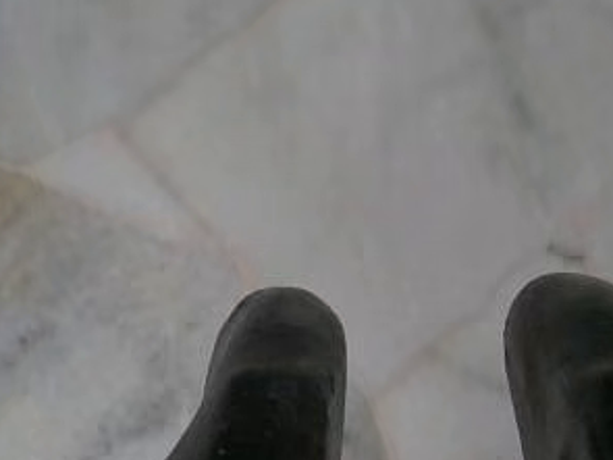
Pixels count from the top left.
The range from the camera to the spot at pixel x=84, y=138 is 71.4 cm.
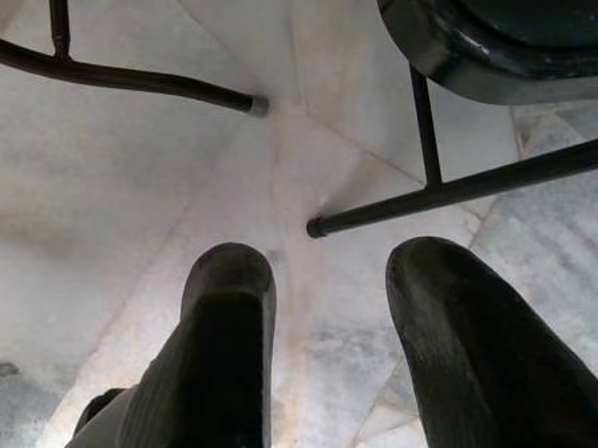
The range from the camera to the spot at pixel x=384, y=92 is 67.0 cm.
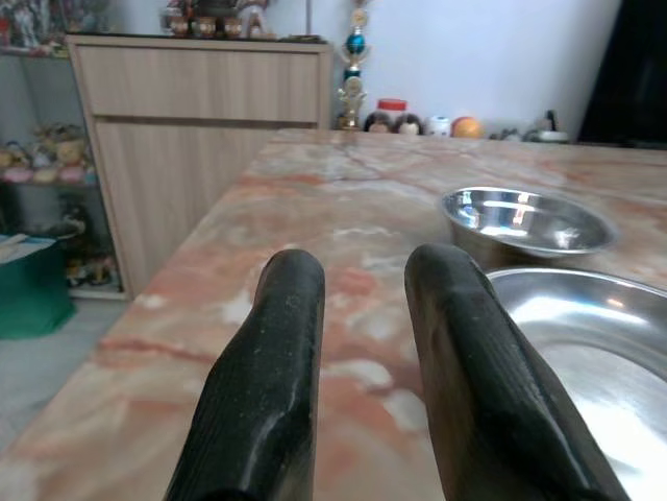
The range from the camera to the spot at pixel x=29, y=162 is 140.5 cm.
